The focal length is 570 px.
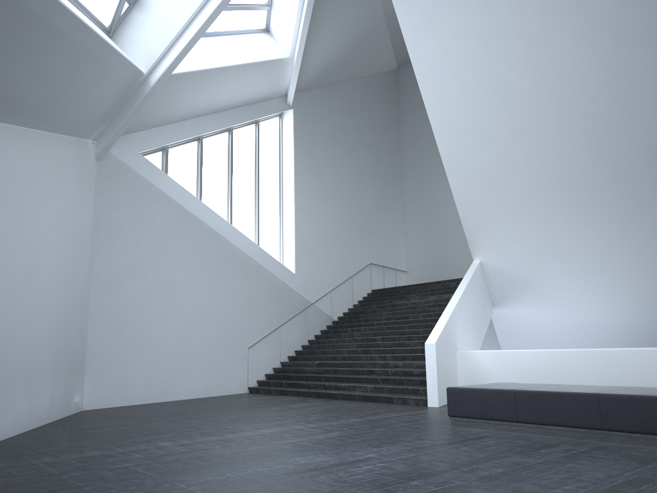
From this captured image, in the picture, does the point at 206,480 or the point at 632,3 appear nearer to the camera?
the point at 206,480

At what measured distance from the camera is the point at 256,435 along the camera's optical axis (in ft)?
26.2

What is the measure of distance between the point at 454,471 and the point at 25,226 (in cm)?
724

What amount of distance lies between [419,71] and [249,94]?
20.7ft

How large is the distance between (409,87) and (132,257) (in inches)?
706

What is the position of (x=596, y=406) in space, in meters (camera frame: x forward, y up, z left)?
(6.96, -1.96, -3.28)

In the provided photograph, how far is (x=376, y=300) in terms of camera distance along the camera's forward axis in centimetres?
2152

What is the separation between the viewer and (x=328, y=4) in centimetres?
1573

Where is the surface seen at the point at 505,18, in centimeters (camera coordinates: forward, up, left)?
(1061, 424, -331)

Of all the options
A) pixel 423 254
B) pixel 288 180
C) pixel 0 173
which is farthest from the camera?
pixel 423 254

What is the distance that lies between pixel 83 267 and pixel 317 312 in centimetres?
936

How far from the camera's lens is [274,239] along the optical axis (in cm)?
1932

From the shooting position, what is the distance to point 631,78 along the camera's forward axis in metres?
9.96

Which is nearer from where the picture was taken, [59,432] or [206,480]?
[206,480]

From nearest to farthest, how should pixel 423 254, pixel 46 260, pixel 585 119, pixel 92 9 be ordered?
1. pixel 46 260
2. pixel 92 9
3. pixel 585 119
4. pixel 423 254

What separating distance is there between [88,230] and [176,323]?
3.40 meters

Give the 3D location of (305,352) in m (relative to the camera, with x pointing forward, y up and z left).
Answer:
(18.10, -3.36, 0.72)

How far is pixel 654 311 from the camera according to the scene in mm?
14001

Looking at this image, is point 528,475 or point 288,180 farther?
point 288,180

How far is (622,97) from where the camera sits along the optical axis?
1034 cm

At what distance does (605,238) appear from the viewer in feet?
43.3

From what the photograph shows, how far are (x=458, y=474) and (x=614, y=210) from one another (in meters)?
9.22

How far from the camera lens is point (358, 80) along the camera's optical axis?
24.5 m
